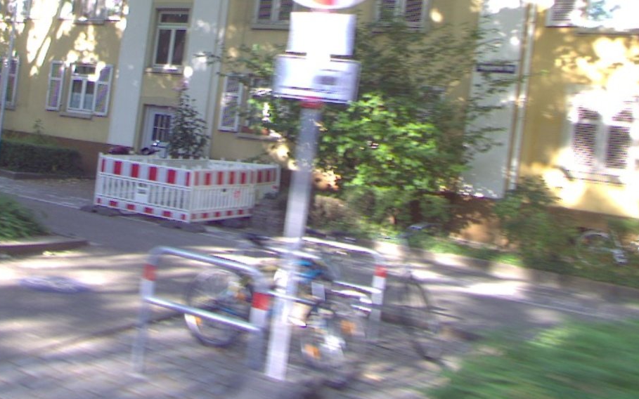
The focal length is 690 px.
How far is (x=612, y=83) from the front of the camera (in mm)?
15440

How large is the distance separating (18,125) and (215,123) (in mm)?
7799

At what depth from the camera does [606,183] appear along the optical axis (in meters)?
15.5

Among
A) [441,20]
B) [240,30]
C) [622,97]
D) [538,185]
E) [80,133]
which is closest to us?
[538,185]

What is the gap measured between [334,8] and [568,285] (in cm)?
981

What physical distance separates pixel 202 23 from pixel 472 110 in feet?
27.9

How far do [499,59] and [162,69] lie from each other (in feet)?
30.8

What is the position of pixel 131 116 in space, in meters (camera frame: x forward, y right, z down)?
(20.33, -5.71, -2.40)

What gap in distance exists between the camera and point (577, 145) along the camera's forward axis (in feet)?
51.7

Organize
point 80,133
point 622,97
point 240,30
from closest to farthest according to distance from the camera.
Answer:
point 622,97 < point 240,30 < point 80,133

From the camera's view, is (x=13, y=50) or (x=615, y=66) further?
(x=13, y=50)

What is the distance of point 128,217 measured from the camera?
44.5ft

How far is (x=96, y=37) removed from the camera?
2107 cm

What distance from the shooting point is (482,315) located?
28.4ft

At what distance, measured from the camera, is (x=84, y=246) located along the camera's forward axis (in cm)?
880

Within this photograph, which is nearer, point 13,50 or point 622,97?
point 622,97

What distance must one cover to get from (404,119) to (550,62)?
3.60 meters

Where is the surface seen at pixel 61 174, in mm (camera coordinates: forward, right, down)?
(18909, -7334, -658)

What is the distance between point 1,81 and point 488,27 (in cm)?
1600

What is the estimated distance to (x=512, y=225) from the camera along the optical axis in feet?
42.7

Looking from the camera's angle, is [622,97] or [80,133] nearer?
[622,97]

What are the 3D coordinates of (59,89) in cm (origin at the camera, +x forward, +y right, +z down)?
(2152, -848, -344)

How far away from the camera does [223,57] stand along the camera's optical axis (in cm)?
1931
